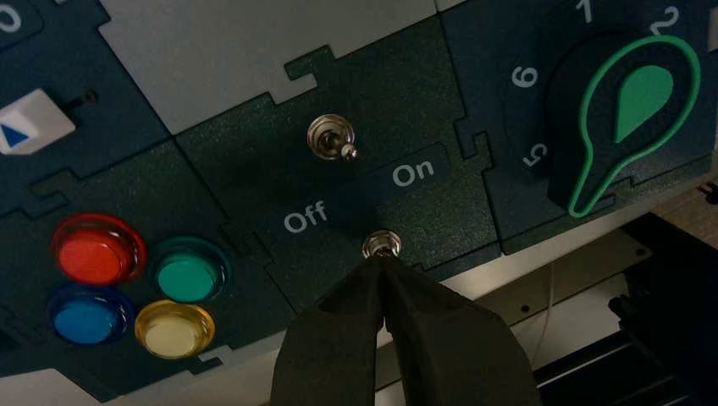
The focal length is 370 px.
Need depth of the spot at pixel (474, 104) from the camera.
14 cm.

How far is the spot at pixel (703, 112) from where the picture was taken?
15 cm.

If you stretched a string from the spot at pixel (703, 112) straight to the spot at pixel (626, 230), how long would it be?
35 cm.

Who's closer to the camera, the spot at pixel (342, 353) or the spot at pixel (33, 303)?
The spot at pixel (342, 353).

